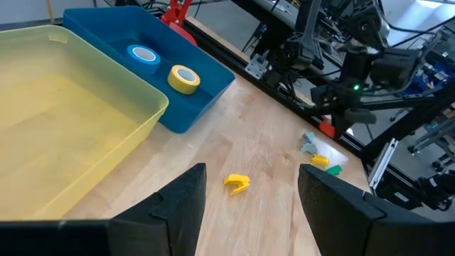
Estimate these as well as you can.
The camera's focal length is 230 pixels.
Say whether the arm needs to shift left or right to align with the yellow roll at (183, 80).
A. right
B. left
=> B
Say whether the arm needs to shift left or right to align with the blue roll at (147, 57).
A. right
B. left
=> B
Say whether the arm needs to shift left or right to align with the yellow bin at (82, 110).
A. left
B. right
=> A
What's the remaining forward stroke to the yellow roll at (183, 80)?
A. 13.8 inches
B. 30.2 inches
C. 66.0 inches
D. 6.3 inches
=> A
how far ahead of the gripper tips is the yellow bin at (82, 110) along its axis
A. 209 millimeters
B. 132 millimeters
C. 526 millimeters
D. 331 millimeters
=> A
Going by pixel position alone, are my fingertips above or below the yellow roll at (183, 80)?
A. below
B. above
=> A
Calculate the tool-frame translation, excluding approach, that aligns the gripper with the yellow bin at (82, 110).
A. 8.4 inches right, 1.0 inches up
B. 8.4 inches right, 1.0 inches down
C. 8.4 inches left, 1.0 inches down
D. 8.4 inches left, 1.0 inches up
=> C
